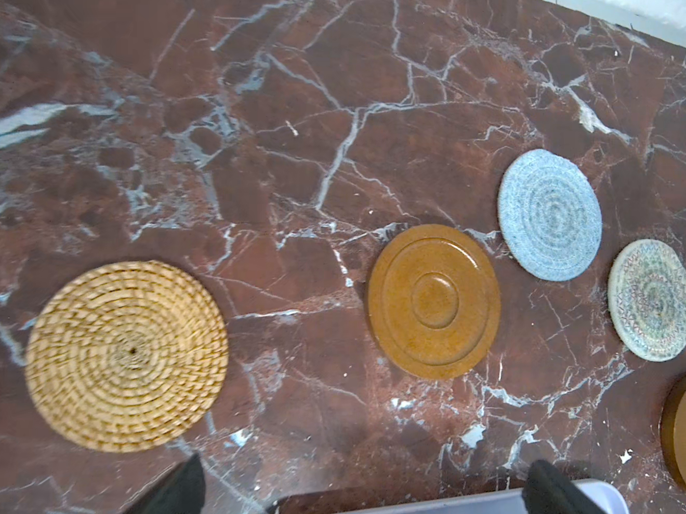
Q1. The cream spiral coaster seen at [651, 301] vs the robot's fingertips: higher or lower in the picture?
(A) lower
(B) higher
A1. (B)

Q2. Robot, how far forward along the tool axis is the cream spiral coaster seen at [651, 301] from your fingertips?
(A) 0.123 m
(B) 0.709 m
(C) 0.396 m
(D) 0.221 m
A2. (D)

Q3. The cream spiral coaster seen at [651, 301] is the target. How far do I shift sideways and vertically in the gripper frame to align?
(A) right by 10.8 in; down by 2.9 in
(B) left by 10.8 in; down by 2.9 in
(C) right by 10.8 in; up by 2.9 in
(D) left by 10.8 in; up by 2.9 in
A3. (A)

